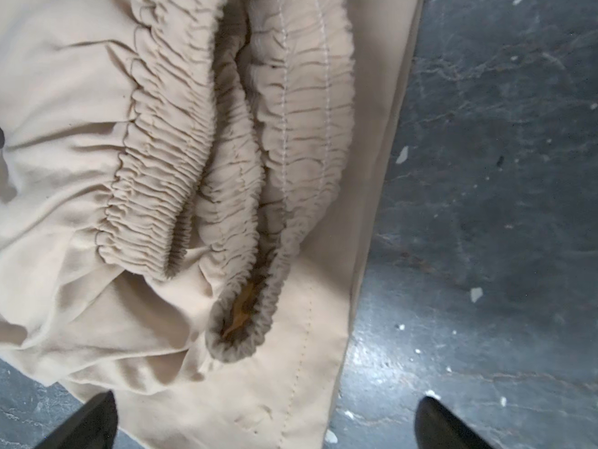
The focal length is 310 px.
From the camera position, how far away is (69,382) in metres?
0.174

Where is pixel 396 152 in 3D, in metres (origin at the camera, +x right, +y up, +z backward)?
(0.040, 0.028, -0.136)

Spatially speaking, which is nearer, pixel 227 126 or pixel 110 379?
pixel 227 126

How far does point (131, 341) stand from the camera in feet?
0.466

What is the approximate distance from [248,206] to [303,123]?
0.038 m

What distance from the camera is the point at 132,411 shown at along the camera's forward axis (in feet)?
0.587

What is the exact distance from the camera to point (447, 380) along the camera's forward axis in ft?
0.467

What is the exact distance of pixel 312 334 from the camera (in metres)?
0.152

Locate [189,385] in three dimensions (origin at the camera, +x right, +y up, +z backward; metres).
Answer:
(-0.063, -0.085, -0.166)

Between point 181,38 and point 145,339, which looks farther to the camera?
point 145,339

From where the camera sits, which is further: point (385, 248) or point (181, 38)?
point (385, 248)

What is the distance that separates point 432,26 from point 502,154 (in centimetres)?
5.4

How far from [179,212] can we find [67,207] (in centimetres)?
5.1

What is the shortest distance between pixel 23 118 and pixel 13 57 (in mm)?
24

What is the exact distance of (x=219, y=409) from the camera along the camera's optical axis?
0.166 meters

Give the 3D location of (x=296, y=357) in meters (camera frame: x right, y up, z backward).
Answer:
(-0.002, -0.064, -0.155)

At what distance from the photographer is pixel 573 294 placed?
5.06 inches

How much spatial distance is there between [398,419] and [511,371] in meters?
0.053

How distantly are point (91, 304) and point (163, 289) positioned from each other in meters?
0.037

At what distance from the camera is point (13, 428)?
22.7 centimetres

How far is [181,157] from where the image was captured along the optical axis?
122 mm
